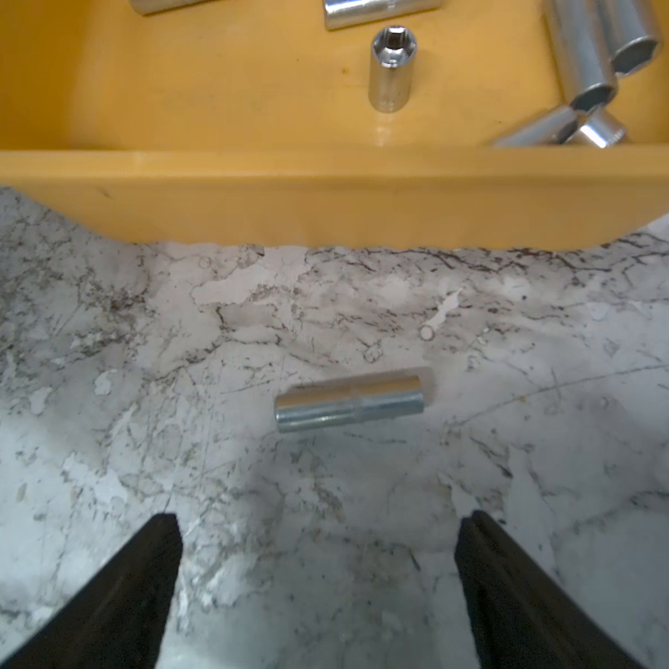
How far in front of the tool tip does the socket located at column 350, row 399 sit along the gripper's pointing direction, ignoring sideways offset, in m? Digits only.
0.036
